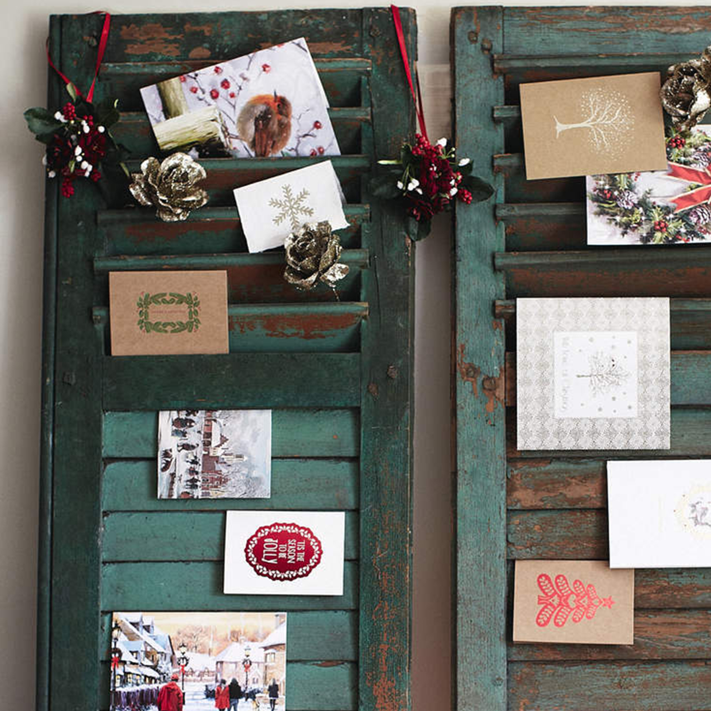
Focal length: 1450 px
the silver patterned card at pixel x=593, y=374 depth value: 1.46 meters
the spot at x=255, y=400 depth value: 1.47 meters
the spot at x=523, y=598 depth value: 1.46 meters
